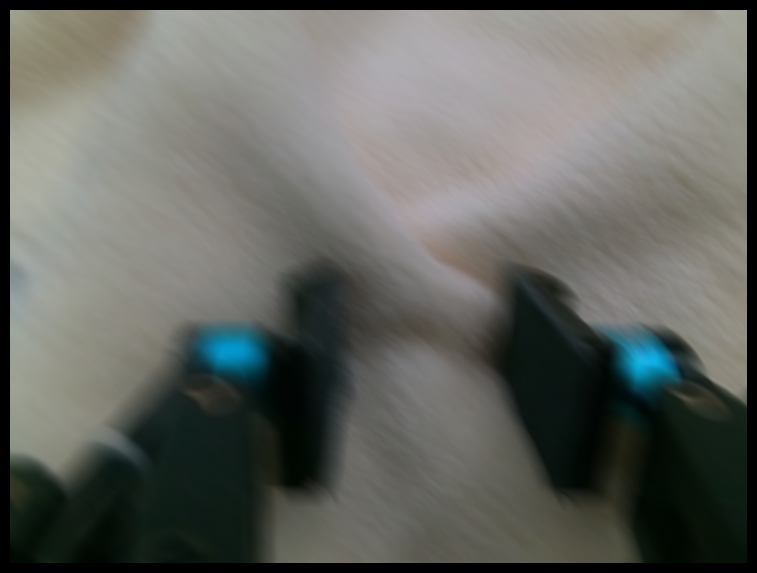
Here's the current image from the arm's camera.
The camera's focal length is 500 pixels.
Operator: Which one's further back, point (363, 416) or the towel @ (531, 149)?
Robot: towel @ (531, 149)
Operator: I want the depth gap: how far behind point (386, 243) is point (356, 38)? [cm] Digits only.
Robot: 5.6
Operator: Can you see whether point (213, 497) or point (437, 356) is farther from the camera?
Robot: point (437, 356)
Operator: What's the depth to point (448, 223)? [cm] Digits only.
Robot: 12.2
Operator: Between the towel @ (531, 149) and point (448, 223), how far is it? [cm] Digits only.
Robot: 4.4
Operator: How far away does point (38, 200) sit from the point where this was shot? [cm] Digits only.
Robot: 11.8
